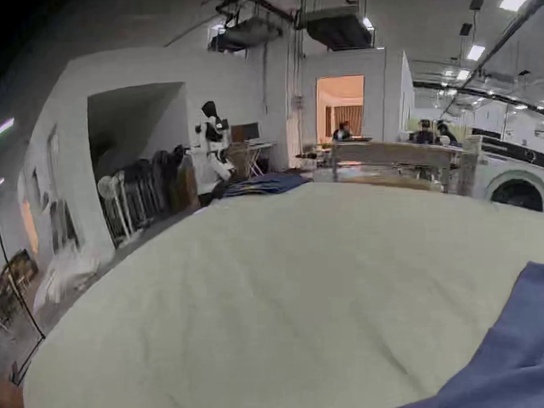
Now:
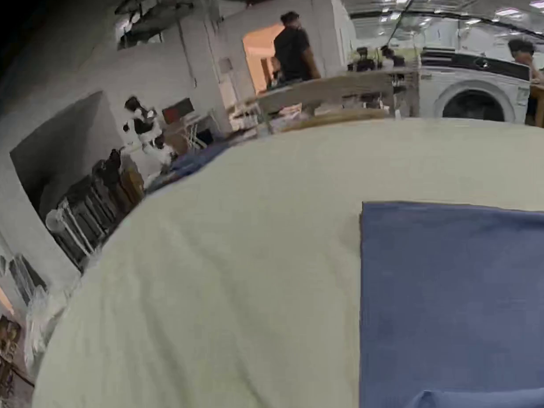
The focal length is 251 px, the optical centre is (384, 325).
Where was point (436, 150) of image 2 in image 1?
[499, 231]
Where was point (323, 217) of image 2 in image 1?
[427, 262]
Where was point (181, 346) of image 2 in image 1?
[306, 322]
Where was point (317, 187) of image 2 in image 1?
[414, 238]
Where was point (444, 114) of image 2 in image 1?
[492, 197]
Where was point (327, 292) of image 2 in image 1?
[446, 312]
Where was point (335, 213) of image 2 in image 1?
[436, 261]
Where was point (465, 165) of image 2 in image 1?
[523, 247]
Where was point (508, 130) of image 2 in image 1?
out of view
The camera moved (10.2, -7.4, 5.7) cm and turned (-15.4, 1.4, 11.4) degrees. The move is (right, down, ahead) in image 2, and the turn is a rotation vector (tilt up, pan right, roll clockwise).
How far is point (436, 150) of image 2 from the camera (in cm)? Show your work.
Match in image 1: (499, 231)
Lens distortion: too large to triangulate
Estimated depth ≈ 41.7 cm
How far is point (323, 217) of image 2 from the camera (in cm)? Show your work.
Match in image 1: (427, 262)
Lens distortion: too large to triangulate
Estimated depth ≈ 28.4 cm
